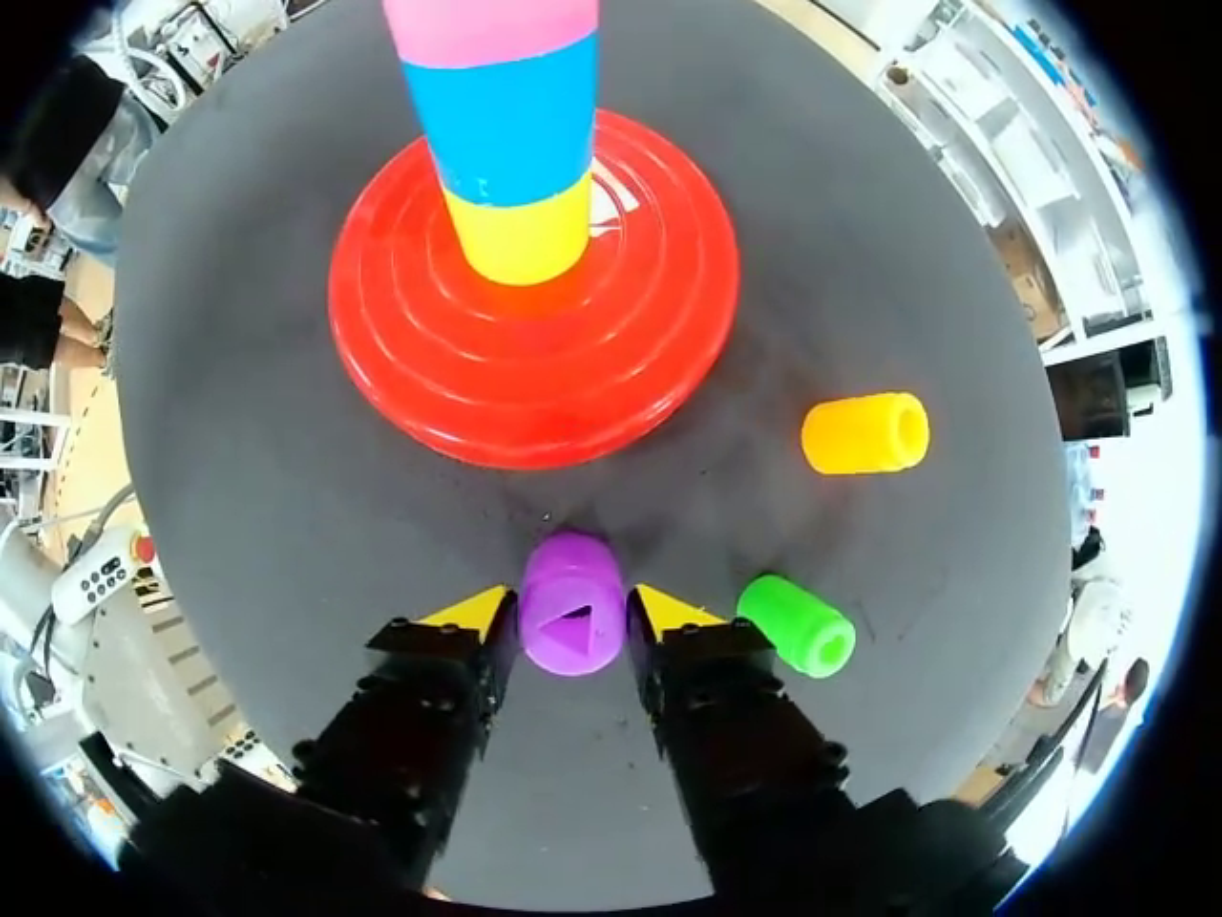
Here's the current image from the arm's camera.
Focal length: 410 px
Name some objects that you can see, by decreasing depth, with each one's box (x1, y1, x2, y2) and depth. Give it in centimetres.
red round plastic base: [328, 111, 739, 470]; 13.5 cm
yellow plastic cylinder: [802, 394, 932, 476]; 11.8 cm
yellow plastic cylinder: [443, 172, 592, 287]; 11.2 cm
green plastic cylinder: [737, 575, 855, 678]; 10.9 cm

